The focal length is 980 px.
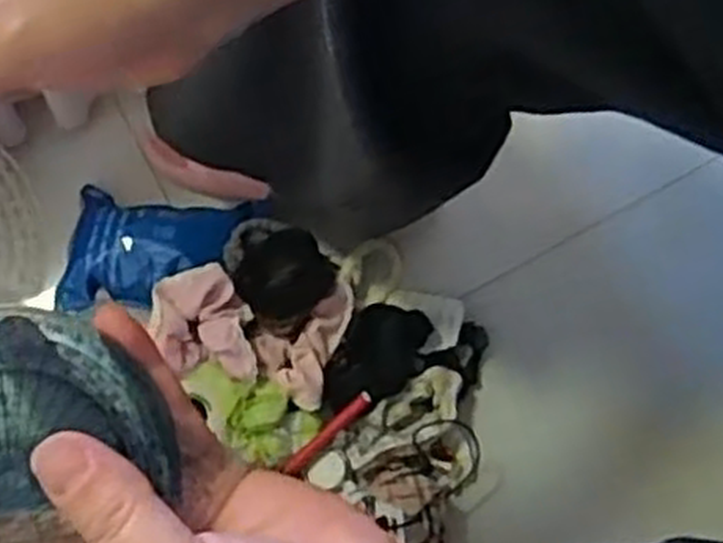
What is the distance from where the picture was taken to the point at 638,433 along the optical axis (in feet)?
2.658

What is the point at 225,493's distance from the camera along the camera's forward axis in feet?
0.975

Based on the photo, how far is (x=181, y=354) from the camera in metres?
0.750

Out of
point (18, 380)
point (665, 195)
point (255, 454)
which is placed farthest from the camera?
point (665, 195)

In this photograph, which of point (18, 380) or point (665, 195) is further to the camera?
point (665, 195)

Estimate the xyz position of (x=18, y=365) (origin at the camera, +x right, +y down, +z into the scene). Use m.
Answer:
(-0.095, 0.026, 0.272)

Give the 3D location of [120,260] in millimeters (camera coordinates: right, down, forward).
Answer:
(-192, -9, 776)

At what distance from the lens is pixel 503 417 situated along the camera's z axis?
811mm

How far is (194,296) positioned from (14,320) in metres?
0.468

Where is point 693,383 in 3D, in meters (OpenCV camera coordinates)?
(0.273, 0.090, 0.822)

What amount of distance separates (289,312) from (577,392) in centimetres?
25.0

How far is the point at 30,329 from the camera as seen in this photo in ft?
0.909

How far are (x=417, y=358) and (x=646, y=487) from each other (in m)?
0.208

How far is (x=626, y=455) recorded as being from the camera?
80.5 centimetres

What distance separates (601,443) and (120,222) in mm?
426

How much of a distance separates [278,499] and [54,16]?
0.501 ft

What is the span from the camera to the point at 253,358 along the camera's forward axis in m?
0.746

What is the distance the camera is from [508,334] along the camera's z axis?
32.71 inches

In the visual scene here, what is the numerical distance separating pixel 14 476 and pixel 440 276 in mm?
594

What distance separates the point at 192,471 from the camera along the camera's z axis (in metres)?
0.296

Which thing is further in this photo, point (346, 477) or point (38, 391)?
point (346, 477)

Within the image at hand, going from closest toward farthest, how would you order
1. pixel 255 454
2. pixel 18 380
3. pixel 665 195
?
pixel 18 380
pixel 255 454
pixel 665 195

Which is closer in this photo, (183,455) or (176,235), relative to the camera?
(183,455)
